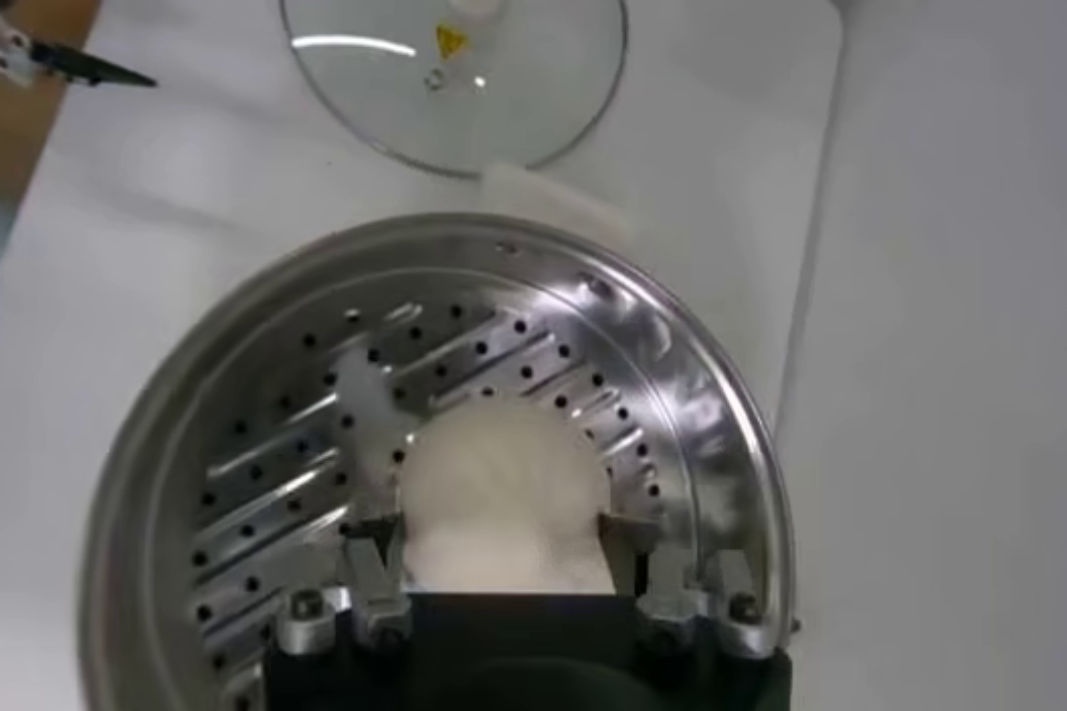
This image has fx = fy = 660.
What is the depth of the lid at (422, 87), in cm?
55.0
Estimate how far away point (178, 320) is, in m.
0.464
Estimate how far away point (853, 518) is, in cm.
46.9
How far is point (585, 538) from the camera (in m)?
0.227
